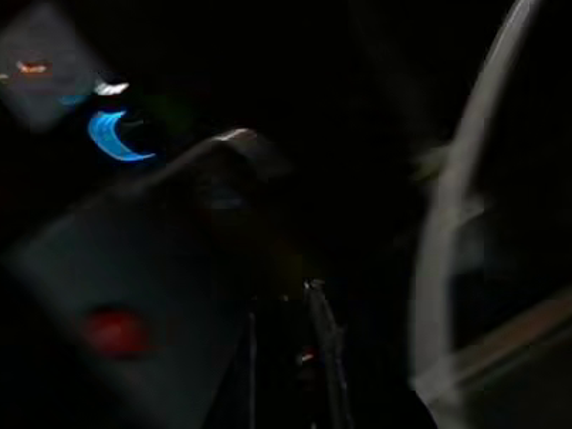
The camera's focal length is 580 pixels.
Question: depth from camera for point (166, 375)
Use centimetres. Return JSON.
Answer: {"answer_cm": 37.2}

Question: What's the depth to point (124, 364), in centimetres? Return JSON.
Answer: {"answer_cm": 36.9}

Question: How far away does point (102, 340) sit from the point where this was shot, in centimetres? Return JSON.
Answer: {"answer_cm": 36.3}

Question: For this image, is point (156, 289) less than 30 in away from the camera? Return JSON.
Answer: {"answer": true}

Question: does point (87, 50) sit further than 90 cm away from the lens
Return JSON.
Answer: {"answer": false}

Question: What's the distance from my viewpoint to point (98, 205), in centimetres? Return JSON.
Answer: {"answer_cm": 35.6}

